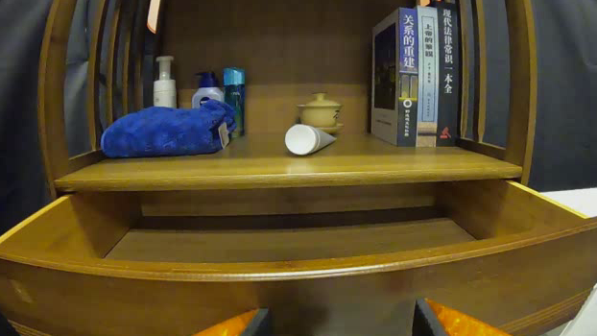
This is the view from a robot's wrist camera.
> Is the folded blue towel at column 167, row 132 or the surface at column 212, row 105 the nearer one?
The folded blue towel at column 167, row 132
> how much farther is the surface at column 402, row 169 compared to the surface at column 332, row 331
Around 0.165 metres
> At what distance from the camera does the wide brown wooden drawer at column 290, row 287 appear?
Around 0.137 metres
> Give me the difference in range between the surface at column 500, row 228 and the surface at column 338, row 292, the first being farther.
Around 0.188 metres
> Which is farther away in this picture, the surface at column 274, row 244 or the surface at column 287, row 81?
The surface at column 287, row 81
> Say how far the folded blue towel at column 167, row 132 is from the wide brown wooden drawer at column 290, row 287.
Around 0.324 metres
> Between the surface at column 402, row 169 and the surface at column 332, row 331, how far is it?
Around 0.213 metres
